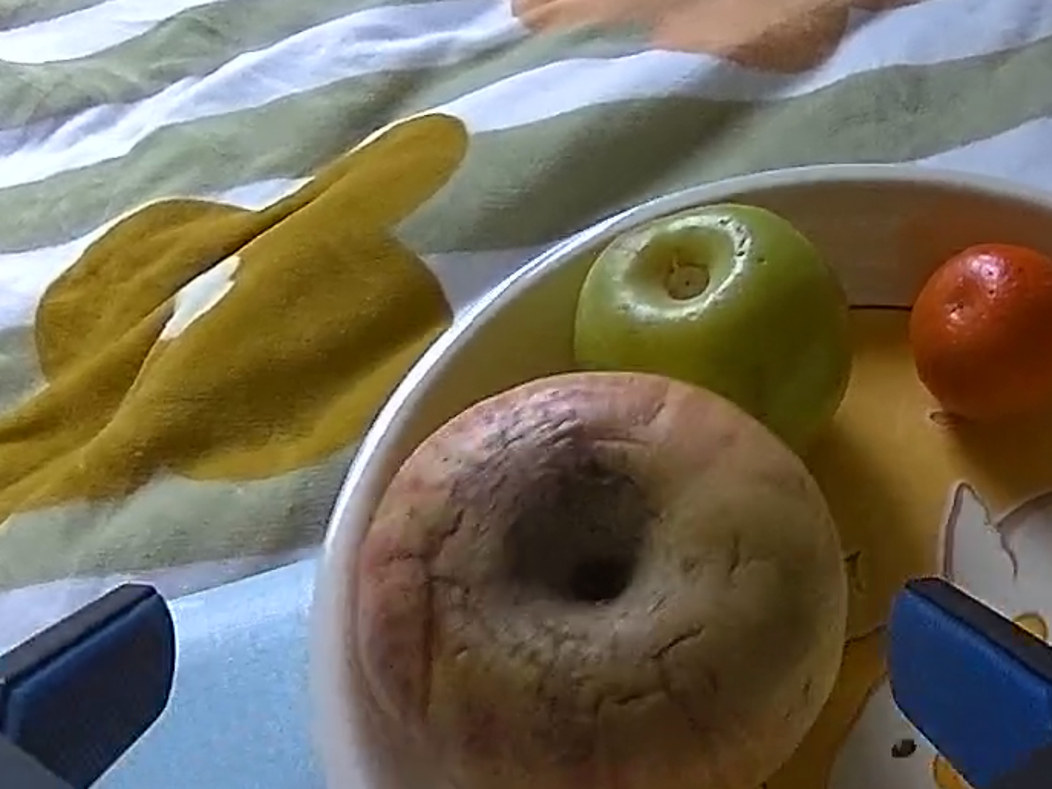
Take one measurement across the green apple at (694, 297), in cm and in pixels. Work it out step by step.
Actual size ≈ 5.2 cm
Opposite edges: (596, 258), (851, 360)
Apparent size = √((851 − 596)² + (360 − 258)²) = 275 px
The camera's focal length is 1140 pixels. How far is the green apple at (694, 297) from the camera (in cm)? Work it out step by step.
Distance from the camera = focal length × actual size / apparent size = 1140 × 5.2 / 275 = 21.6 cm
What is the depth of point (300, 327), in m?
0.521
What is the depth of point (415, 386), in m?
0.220
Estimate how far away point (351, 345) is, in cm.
51.9
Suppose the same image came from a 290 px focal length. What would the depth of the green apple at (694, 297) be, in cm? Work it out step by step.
Distance from the camera = focal length × actual size / apparent size = 290 × 5.2 / 275 = 5.5 cm
